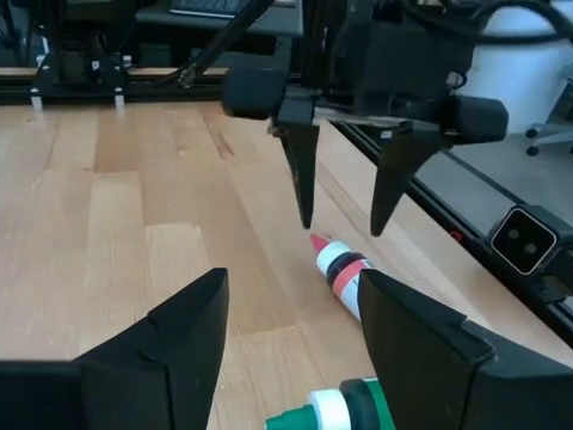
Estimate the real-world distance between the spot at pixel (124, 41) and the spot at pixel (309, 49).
45.3 centimeters
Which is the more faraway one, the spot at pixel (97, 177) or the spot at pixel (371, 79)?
The spot at pixel (97, 177)
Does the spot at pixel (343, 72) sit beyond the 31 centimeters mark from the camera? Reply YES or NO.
NO
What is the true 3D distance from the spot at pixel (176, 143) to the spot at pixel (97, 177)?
11.3 centimeters
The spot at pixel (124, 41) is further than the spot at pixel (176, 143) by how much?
34.9 centimeters
